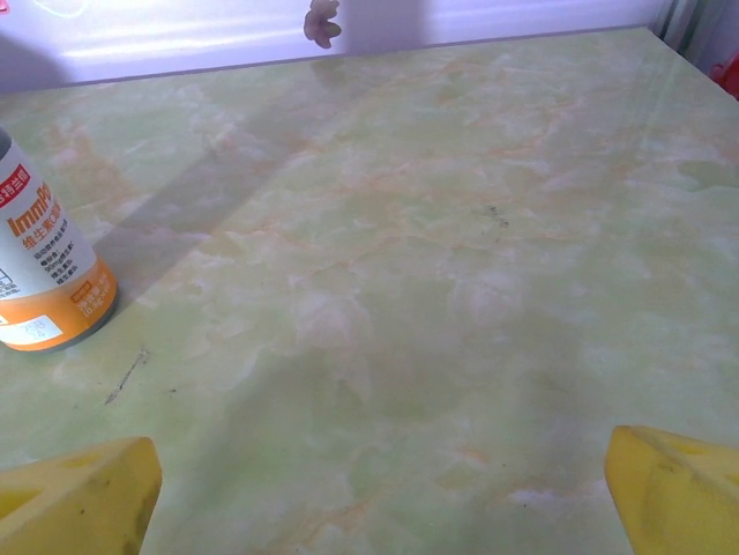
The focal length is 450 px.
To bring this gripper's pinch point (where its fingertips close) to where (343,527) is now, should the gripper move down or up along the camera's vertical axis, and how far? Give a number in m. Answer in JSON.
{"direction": "down", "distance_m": 0.045}

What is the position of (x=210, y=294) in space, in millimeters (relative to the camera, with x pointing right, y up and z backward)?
(-78, -8, -217)

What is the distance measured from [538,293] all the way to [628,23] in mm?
350

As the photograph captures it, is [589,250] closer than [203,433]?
No

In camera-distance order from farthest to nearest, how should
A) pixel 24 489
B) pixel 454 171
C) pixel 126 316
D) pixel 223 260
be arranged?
pixel 454 171 → pixel 223 260 → pixel 126 316 → pixel 24 489

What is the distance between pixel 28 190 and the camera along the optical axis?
0.16 meters

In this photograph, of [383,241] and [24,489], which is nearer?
[24,489]

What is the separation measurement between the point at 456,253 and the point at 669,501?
0.515ft

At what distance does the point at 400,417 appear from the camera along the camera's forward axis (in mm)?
169

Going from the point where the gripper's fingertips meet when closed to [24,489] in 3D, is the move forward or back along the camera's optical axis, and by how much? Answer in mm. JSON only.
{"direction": "back", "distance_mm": 22}

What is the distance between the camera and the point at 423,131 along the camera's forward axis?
30.1cm

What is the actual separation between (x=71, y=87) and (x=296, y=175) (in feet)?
0.87

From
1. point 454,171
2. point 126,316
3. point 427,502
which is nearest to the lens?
point 427,502

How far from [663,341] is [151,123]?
0.35m

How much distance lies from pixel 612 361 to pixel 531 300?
0.134 ft

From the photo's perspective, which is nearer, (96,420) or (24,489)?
(24,489)

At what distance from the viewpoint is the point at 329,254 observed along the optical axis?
0.23 metres

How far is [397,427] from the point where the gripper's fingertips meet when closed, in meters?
0.08

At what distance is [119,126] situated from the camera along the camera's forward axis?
0.34 meters

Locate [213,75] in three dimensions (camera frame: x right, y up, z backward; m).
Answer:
(-0.137, 0.173, -0.382)

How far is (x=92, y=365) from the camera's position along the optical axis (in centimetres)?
19.4

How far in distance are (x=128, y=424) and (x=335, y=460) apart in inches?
3.31

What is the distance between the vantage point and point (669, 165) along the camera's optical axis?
0.26 metres

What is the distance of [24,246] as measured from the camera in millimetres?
166

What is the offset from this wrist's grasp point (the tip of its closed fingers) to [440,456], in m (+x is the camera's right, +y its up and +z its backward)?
(0.022, -0.026, -0.066)

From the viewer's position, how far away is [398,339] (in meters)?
0.19

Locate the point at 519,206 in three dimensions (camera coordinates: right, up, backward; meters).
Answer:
(0.080, 0.039, -0.244)
